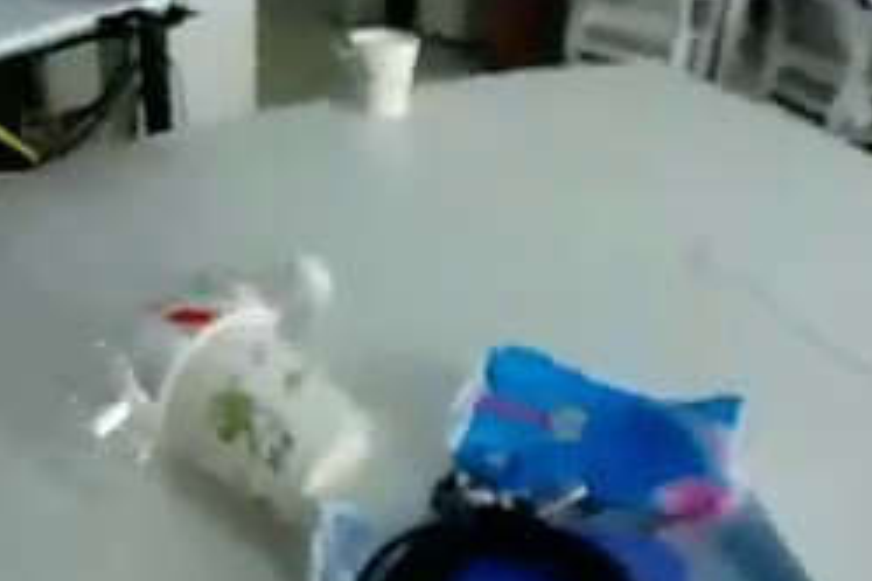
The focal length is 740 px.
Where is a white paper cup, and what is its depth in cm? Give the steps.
Location: (257, 414)
Opposite edges: (210, 473), (316, 367)
Apparent size = sqrt((316 - 210)^2 + (473 - 367)^2) = 150 px
Physical size ≈ 6.4 cm
Depth = focal length * physical size / apparent size = 740 * 6.4 / 150 = 31.6 cm
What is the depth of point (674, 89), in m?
1.019
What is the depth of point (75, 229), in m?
0.515
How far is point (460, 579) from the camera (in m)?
0.280
